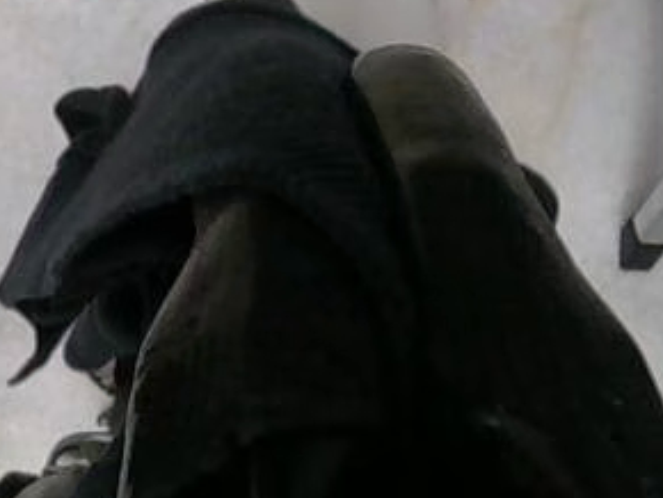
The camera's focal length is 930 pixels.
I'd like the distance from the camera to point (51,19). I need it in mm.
Close to 615 mm.
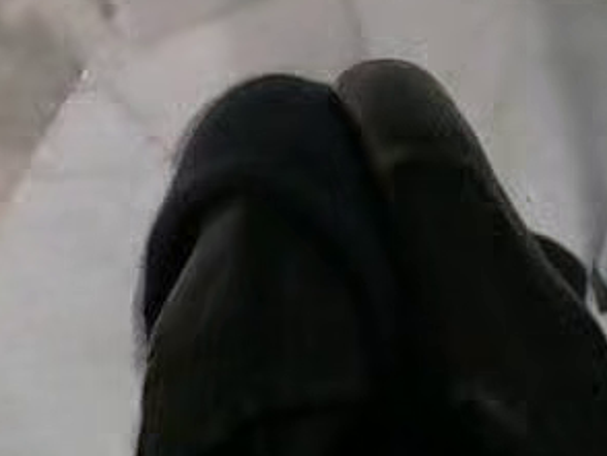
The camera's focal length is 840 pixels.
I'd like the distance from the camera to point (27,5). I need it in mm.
Close to 694 mm.
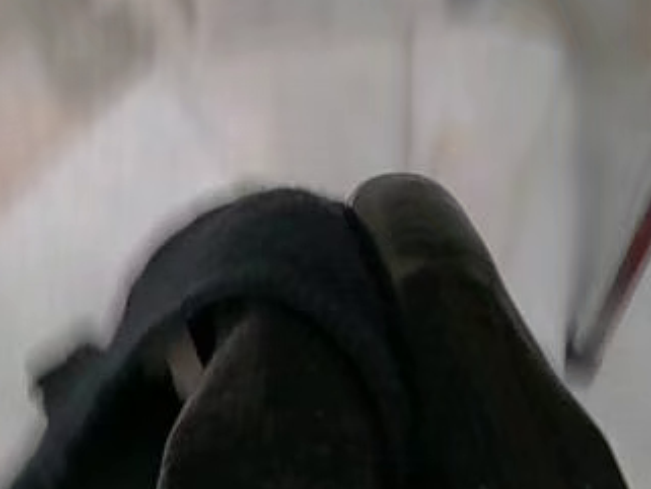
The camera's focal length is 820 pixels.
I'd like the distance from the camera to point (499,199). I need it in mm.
Close to 754 mm.
